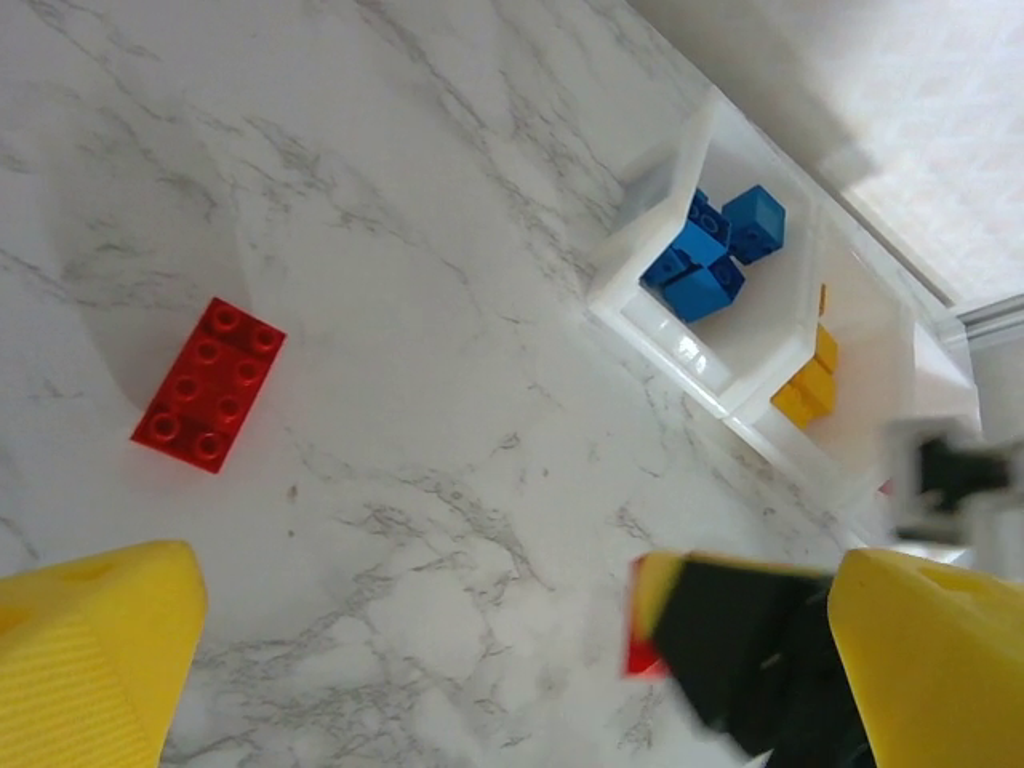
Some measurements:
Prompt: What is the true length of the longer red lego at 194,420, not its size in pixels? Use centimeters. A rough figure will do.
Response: about 6 centimeters

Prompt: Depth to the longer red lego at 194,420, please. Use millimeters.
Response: about 226 millimeters

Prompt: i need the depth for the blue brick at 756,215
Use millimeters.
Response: about 420 millimeters

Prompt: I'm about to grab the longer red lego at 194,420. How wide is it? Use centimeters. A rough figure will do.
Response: about 3 centimeters

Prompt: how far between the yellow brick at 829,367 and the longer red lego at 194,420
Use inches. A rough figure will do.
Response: about 18 inches

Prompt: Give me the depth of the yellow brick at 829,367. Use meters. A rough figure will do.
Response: about 0.49 meters

